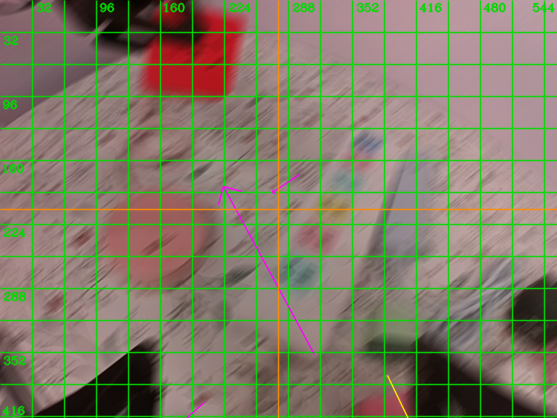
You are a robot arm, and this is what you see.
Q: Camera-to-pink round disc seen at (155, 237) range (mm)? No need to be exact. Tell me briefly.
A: Depth: 248 mm.
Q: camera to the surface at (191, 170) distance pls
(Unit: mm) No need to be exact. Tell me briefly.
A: 344 mm from the camera.
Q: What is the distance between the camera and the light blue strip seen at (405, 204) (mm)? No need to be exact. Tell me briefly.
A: Estimated at 305 mm.
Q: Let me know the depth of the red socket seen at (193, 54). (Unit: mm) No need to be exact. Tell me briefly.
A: The depth is 168 mm.
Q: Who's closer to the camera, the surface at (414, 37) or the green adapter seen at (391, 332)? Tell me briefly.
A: The green adapter seen at (391, 332) is the nearer one.
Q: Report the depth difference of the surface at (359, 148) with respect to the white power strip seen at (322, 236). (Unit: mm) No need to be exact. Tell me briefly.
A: Approximately 86 mm.
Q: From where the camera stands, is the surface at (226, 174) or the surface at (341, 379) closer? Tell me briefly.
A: The closer one is the surface at (341, 379).
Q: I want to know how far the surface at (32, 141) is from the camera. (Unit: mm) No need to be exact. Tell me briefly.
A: About 347 mm.
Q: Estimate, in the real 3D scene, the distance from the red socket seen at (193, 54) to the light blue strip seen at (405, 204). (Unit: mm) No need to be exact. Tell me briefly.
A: Just about 254 mm.
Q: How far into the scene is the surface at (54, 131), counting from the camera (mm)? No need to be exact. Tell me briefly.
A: The depth is 365 mm.
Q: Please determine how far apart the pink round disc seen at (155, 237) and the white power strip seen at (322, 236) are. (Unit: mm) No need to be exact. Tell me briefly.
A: The distance is about 152 mm.
